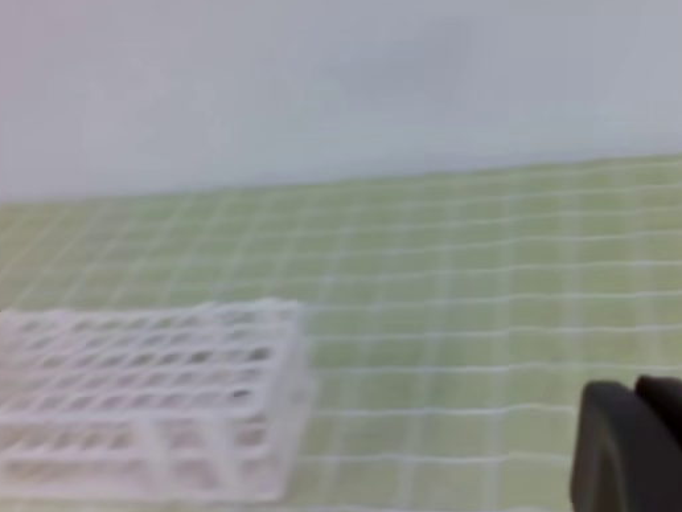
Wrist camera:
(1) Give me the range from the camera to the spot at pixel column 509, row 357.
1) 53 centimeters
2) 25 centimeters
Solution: 1)
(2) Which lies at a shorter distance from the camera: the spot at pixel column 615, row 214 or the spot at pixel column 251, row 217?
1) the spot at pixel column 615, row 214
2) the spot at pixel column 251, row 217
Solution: 1)
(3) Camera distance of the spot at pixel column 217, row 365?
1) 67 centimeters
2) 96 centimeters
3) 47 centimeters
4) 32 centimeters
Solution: 3)
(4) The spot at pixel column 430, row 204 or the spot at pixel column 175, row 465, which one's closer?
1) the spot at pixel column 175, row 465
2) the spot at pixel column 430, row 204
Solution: 1)
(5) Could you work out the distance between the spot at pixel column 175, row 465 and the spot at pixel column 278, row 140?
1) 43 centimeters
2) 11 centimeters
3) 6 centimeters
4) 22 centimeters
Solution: 1)
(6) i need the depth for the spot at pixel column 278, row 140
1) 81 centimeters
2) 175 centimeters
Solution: 1)
